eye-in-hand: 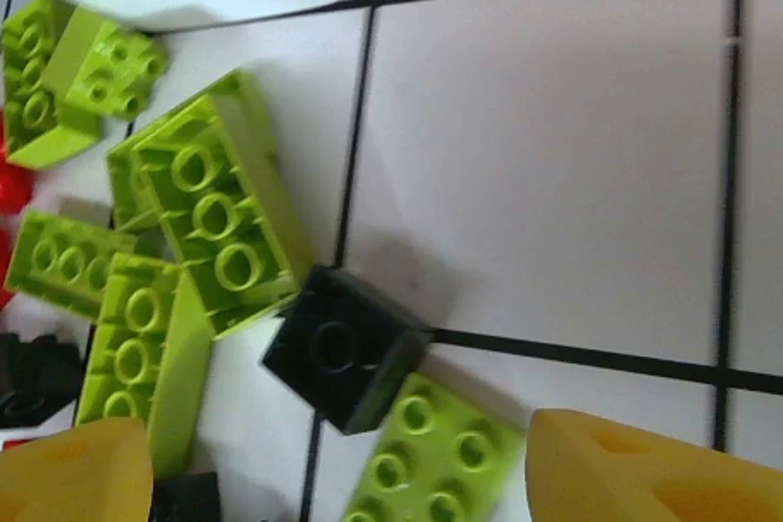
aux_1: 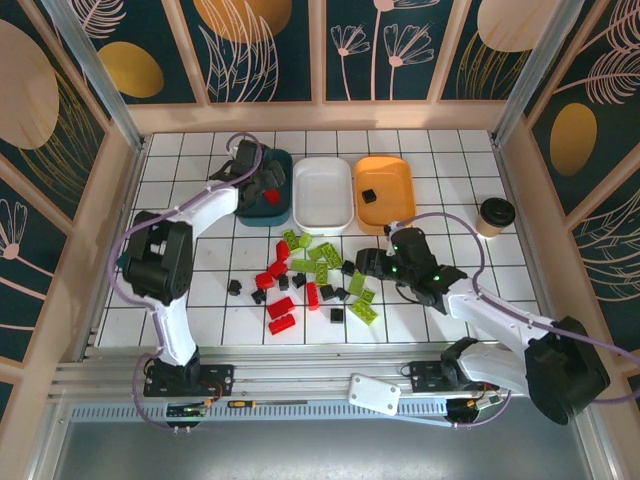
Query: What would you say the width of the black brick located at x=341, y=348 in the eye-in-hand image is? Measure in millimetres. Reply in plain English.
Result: Just about 36 millimetres.
